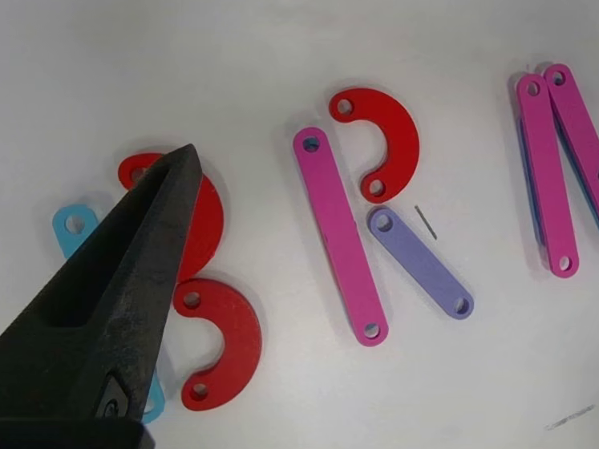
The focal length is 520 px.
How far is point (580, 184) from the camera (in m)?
0.342
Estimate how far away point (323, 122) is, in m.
0.301
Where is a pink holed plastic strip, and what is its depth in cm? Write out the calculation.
Pixel: (324, 186)
Edge pixels: (305, 128), (376, 344)
Span in pixels = √((376 - 305)² + (344 - 128)²) = 227 px
Physical span ≈ 13.1 cm
Depth = focal length · physical span / span in pixels = 520 · 13.1 / 227 = 30.0 cm
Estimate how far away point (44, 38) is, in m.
0.267
